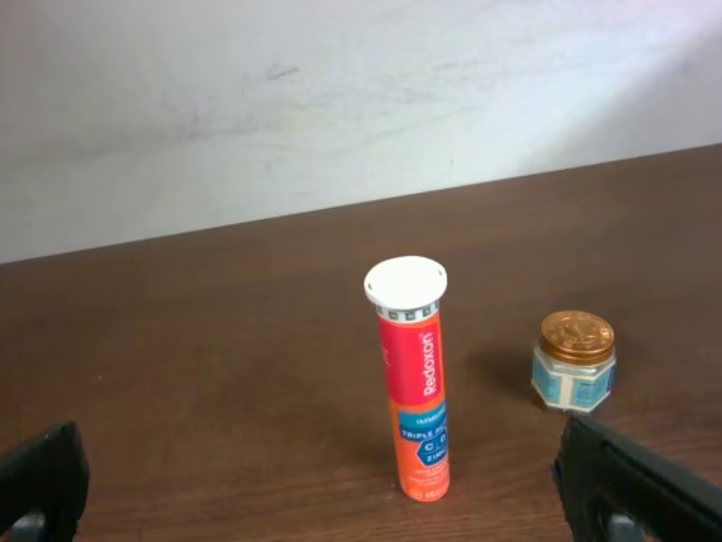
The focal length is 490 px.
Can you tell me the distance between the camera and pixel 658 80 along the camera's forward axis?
0.59 metres

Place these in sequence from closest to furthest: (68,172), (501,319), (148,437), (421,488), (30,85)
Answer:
(421,488)
(148,437)
(501,319)
(30,85)
(68,172)

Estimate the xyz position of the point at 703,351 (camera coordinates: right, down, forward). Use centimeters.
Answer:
(22.4, 5.3, 33.4)

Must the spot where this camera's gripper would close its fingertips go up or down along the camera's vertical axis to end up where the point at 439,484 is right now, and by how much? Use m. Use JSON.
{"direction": "down", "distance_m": 0.077}

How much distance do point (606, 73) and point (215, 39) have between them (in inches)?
17.59

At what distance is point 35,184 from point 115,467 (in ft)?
1.48

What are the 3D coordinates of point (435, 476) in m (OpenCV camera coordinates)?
(0.038, 0.105, 0.252)

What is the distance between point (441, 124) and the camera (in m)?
0.59

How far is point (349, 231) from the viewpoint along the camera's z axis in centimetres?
56.7

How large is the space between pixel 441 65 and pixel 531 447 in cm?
43.4

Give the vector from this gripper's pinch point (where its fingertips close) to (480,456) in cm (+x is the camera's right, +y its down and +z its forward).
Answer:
(7.6, 7.3, 19.0)

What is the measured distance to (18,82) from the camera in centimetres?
53.3

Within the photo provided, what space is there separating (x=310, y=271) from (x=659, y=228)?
0.34 meters

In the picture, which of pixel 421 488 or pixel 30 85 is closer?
pixel 421 488

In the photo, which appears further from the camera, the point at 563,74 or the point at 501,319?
the point at 563,74

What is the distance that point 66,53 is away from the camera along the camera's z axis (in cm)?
52.4

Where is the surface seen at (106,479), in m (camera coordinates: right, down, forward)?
(-0.165, 0.135, 0.303)

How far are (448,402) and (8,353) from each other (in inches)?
16.42

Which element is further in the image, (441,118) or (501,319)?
(441,118)

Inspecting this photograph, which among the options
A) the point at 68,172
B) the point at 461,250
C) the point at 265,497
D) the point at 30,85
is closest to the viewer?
the point at 265,497

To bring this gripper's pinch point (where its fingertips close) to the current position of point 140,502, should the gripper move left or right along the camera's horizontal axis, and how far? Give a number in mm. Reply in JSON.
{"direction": "left", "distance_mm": 126}

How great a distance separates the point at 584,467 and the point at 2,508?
3.71 inches

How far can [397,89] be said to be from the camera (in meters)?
0.57

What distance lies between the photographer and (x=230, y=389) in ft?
1.18

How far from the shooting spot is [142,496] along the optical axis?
0.29 m

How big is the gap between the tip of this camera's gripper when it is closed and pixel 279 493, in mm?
211

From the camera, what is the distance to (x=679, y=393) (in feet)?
1.01
